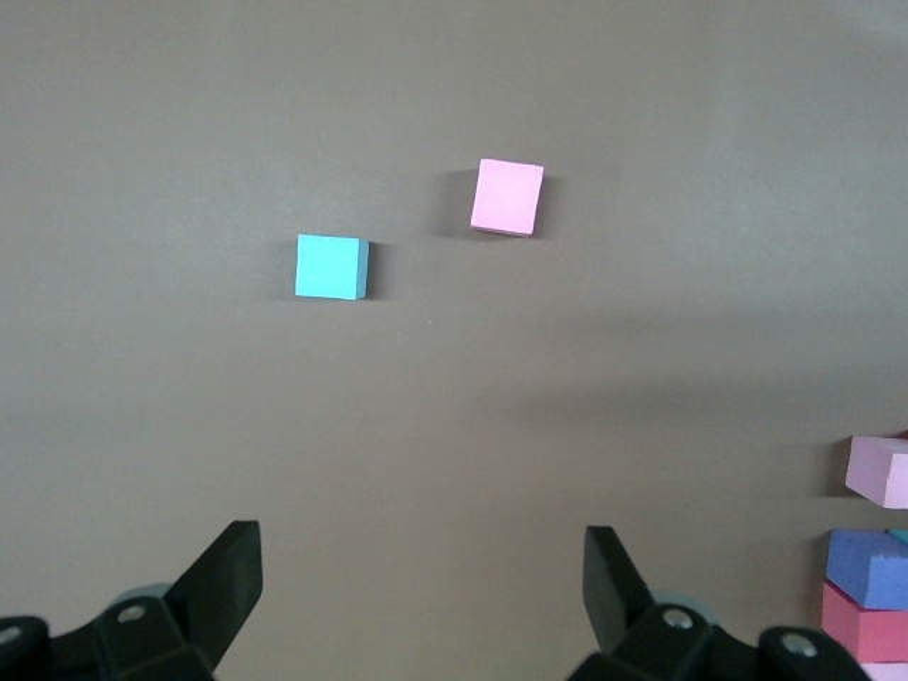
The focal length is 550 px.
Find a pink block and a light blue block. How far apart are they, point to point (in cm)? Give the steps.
Pink block: at (508, 185), depth ≈ 51.7 cm
Light blue block: at (332, 263), depth ≈ 52.8 cm
Gap in the image plane ≈ 18.3 cm
Depth gap = 52.8 - 51.7 = 1.1 cm
Total distance = sqrt(gap in the image plane^2 + depth gap^2) = sqrt(18.3^2 + 1.1^2) = 18.3 cm
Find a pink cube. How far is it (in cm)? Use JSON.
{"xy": [871, 634], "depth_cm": 58.5}
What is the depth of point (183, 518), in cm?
63.2
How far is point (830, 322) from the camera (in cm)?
59.4
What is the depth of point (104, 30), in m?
0.558
